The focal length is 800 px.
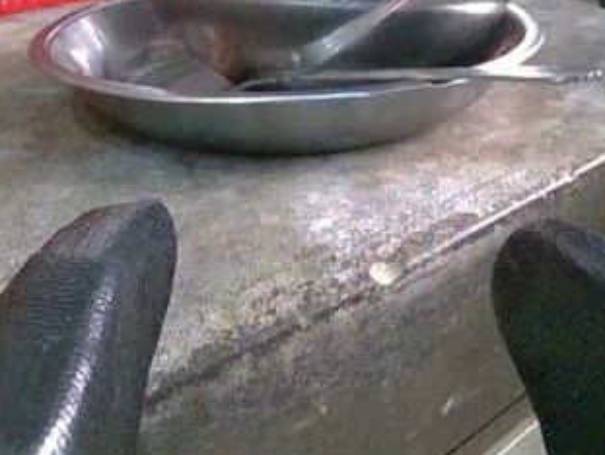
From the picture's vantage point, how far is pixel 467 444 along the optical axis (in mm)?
249

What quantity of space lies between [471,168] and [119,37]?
159 mm

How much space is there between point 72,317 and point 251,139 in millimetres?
172

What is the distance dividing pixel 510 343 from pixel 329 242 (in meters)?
0.103

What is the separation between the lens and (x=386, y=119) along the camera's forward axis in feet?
0.783

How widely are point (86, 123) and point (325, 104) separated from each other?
0.343 feet

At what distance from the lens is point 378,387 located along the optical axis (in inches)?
7.99

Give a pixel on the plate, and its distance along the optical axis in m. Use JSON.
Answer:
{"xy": [277, 104], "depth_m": 0.220}

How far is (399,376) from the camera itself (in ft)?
0.679

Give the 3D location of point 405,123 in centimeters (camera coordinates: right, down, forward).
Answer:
(3.2, -3.3, 24.7)

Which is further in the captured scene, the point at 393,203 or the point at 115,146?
the point at 115,146

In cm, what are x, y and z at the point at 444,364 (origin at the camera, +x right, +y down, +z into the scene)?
(3.8, 3.7, 22.0)

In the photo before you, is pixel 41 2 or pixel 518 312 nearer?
pixel 518 312

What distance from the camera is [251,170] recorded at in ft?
0.799

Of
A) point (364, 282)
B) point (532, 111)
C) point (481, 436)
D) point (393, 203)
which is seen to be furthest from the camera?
point (532, 111)

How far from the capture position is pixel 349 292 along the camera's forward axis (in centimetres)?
18.7

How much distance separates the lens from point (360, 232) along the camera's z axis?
20.9 centimetres

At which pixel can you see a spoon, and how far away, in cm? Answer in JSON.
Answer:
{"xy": [510, 72], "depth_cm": 24.6}

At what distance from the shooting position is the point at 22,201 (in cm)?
22.8
